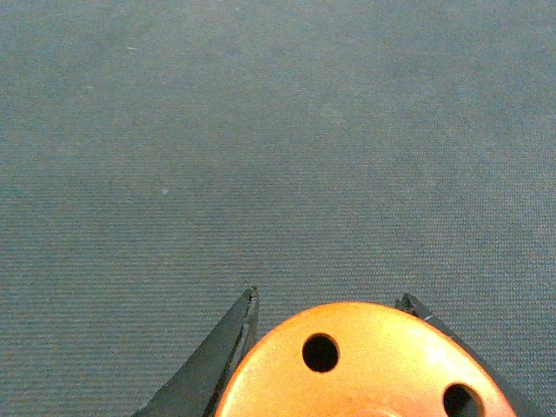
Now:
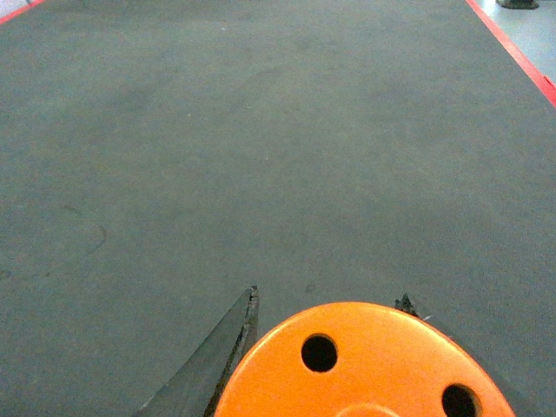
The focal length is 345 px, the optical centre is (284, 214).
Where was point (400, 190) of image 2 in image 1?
[472, 242]
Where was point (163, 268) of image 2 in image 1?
out of view
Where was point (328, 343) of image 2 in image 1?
on the gripper
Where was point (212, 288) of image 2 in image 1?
out of view
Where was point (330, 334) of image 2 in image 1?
moved
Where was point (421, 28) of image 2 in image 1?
out of view
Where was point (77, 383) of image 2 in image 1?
out of view
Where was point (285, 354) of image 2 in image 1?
moved
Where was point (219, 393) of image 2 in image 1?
on the gripper
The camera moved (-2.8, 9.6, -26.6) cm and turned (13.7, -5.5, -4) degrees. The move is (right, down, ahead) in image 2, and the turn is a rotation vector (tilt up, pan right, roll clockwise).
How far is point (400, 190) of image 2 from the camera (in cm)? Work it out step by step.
Same point in image 1: (472, 242)
Lens distortion: small
Corrected for the turn = (472, 242) rotated by (-13.7, 5.5, 4) degrees = (524, 349)
Disparity in y = 349 - 190 = 159 px
Pixels from centre = 349 - 214 = 135 px
Depth = (focal length * move down - pixels from centre * move ahead) / disparity = (345 * 9.6 - 135 * (-26.6)) / 159 = (3312 - (-3591)) / 159 = 6903 / 159 = 43.4 cm
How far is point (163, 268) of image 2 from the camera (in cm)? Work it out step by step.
Same point in image 1: out of view, so can't triangulate
Depth by eye: about 36.0 cm
